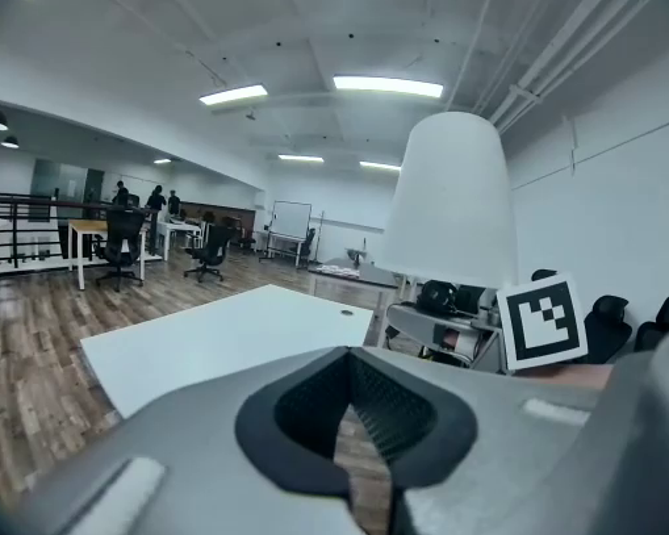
> Say the depth of point 234,92. Use a full sentence.
Looking through the camera, point 234,92 is about 1.88 metres away.
> For point 448,300 and point 281,115, whose distance to the camera is larger? Use a full sentence.
Comparing how far point 448,300 and point 281,115 are from the camera, the farther is point 281,115.
> Using depth, how far is the table at pixel 231,333 from point 159,247? Use a full sentence.
The distance of the table at pixel 231,333 from point 159,247 is about 4.43 metres.
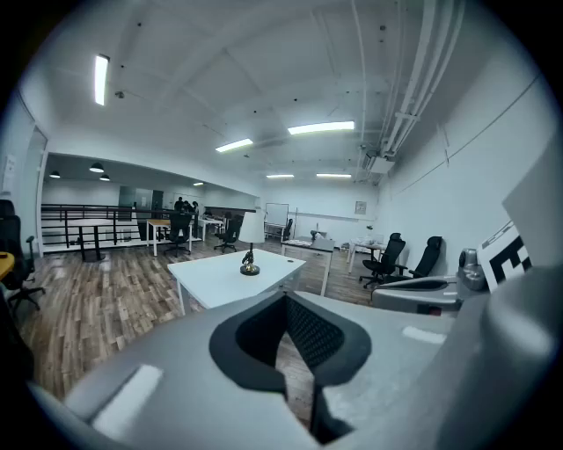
> Say the depth of the lamp at pixel 250,251. Use a full sentence.
Looking through the camera, the lamp at pixel 250,251 is about 0.80 metres away.
> For point 303,123 and point 277,130, whose distance to the camera is larger? Use a full sentence.
Comparing how far point 303,123 and point 277,130 are from the camera, the farther is point 277,130.
> Using depth, how far is the lamp at pixel 250,251 from point 201,303? Use a full sentence.
The distance of the lamp at pixel 250,251 from point 201,303 is about 0.40 metres.
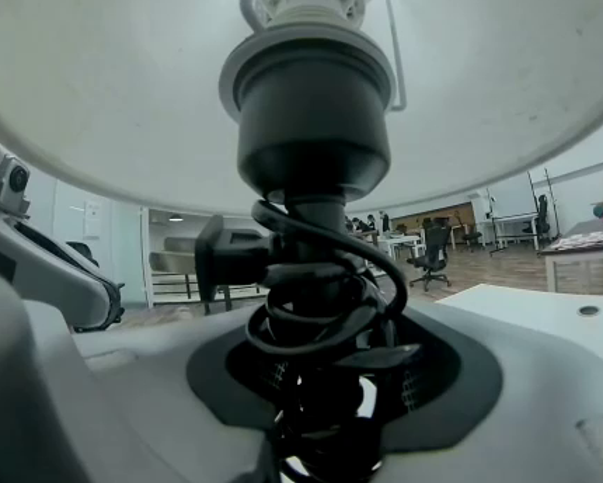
> Say the depth of point 431,295. Use a full sentence.
Looking through the camera, point 431,295 is about 2.53 metres away.
> For point 502,308 and point 185,315, whose distance to the camera is larger? Use a full sentence.
Comparing how far point 502,308 and point 185,315 are from the camera, the farther is point 185,315.
> Using depth, how far is point 492,296 from point 483,301? Use a full sentence.
The distance of point 492,296 from point 483,301 is about 0.05 metres.
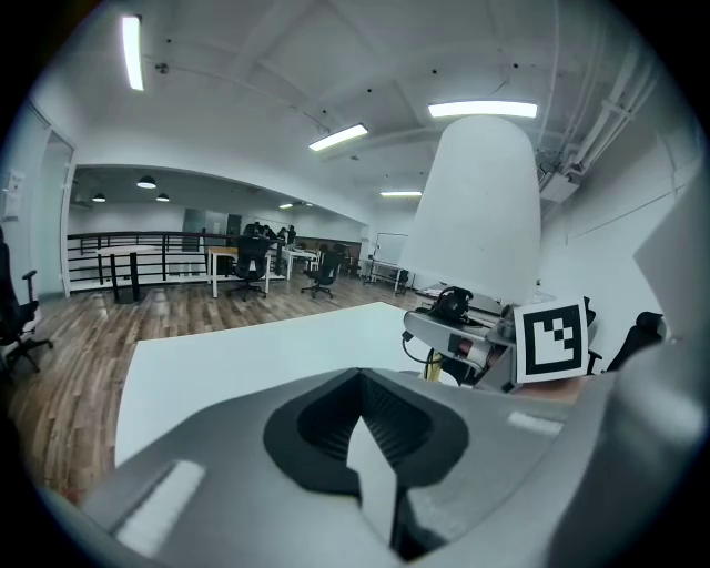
> Say the depth of point 374,186. Use a full sentence.
Looking through the camera, point 374,186 is about 4.86 metres away.
> For point 411,211 and point 246,144, whose distance to the camera is larger? Use a full sentence.
Comparing how far point 411,211 and point 246,144 are from the camera, the farther is point 411,211.
> Using depth, how far is point 341,295 from point 261,145? Use a full sentence.
The distance of point 341,295 from point 261,145 is about 3.60 metres.
